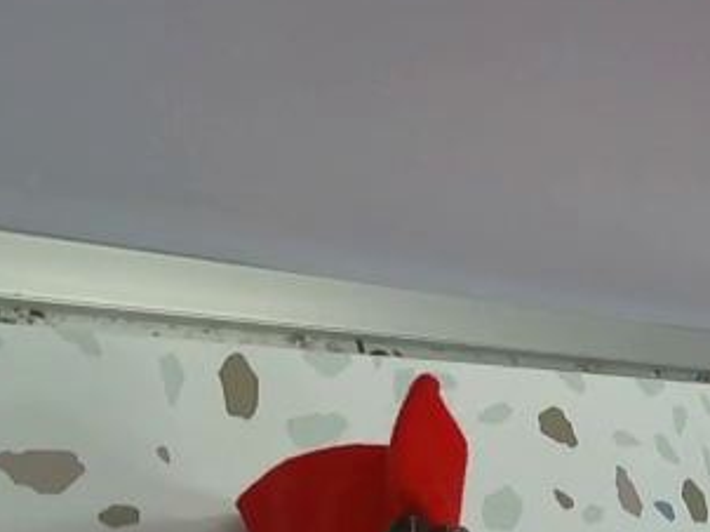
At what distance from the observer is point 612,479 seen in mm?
340

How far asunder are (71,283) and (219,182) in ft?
0.175

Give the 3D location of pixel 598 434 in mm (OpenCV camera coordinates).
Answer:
(95, 65, 347)

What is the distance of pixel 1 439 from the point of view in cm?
23.5

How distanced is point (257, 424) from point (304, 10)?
118 millimetres

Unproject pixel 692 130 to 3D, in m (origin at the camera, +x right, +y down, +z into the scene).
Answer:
(0.107, -0.043, 0.287)

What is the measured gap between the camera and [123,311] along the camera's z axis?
291 mm

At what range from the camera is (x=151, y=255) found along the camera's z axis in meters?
0.302

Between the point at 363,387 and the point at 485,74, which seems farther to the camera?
the point at 363,387

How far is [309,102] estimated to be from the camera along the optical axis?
0.826ft

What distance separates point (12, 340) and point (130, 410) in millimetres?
34

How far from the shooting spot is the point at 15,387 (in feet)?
0.800

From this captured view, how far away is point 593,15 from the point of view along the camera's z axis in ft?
0.772

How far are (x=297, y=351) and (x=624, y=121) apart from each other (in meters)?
0.123

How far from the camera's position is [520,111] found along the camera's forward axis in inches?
10.53

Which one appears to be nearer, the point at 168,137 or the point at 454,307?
the point at 168,137

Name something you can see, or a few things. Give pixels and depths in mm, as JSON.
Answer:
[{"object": "pinched cloth", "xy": [419, 457], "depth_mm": 150}, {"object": "metal rail", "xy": [302, 300], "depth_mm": 325}]

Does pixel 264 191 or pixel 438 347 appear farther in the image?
pixel 438 347
